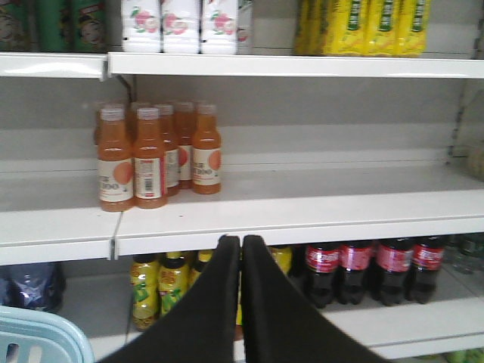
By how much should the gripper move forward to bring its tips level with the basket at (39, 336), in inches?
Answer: 5.2 inches
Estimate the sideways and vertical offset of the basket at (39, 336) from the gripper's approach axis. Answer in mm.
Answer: 157 millimeters left, 160 millimeters down
